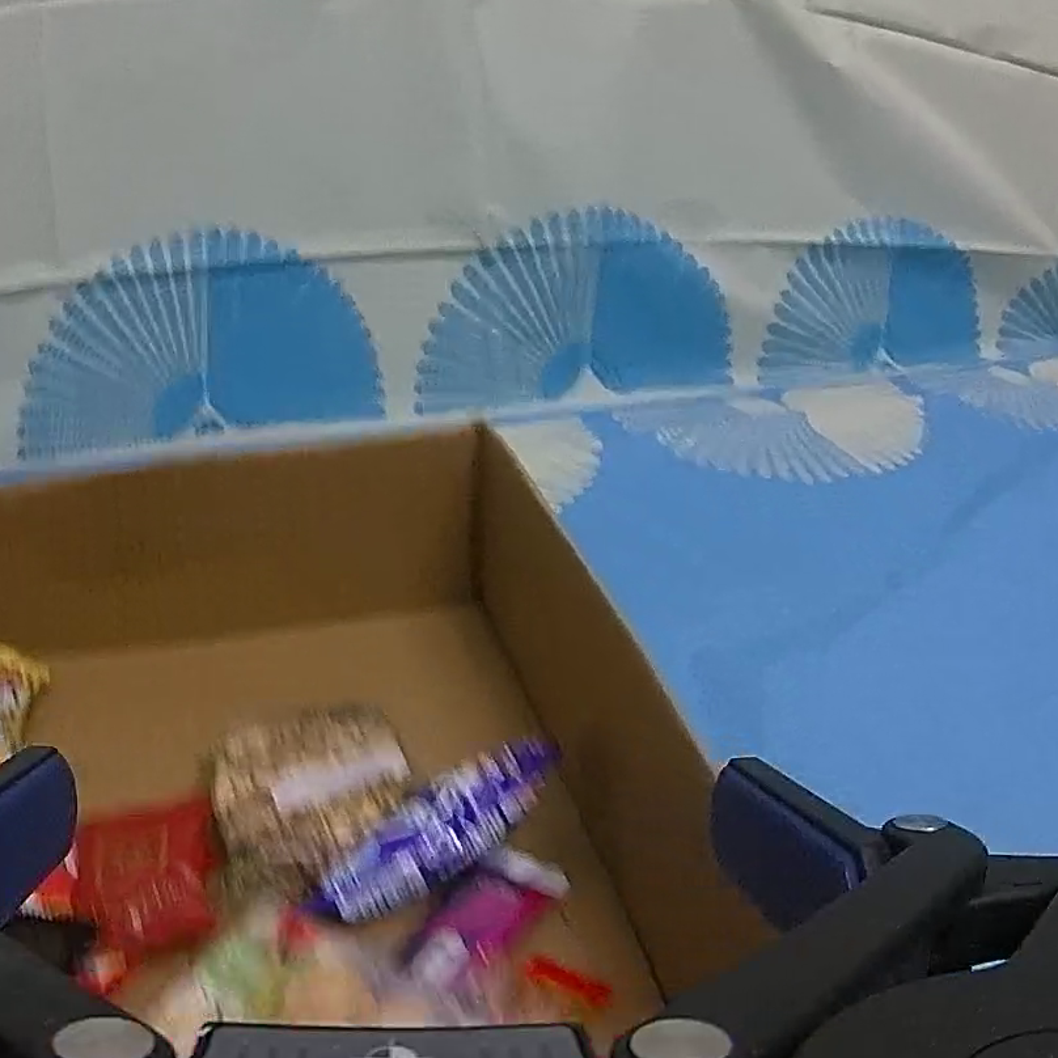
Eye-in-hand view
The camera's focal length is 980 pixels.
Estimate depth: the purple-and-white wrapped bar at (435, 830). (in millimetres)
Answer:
About 332 mm
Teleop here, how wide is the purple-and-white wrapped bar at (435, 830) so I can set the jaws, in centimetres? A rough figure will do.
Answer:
About 3 cm
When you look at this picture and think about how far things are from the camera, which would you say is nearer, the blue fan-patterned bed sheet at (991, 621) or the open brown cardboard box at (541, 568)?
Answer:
The open brown cardboard box
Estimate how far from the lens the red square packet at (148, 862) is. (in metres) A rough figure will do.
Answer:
About 0.34 m
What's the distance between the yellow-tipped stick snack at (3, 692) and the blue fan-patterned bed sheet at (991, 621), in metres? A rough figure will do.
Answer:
About 0.53 m
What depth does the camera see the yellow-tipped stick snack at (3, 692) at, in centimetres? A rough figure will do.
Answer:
About 42 cm
